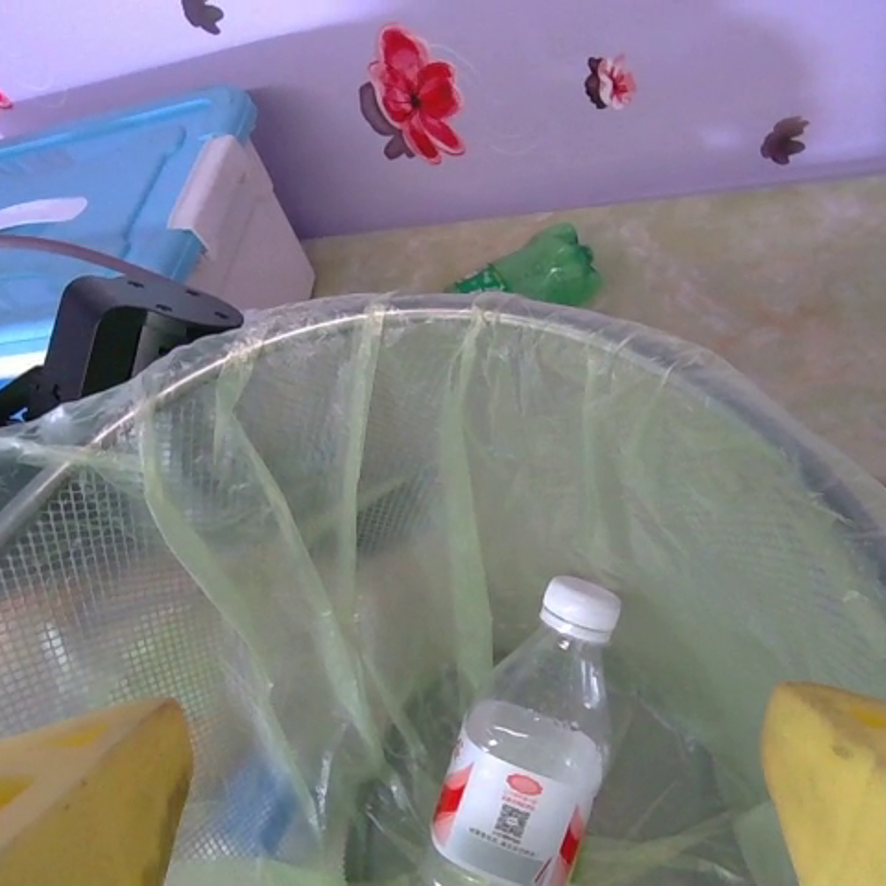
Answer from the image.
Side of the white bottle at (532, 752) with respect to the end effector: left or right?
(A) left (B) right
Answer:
B
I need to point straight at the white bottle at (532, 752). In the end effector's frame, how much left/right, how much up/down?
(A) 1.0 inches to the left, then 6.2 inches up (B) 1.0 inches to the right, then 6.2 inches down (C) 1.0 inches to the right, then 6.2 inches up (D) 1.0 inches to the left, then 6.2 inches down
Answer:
B
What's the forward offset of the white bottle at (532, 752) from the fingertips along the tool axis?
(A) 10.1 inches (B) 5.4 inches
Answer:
B
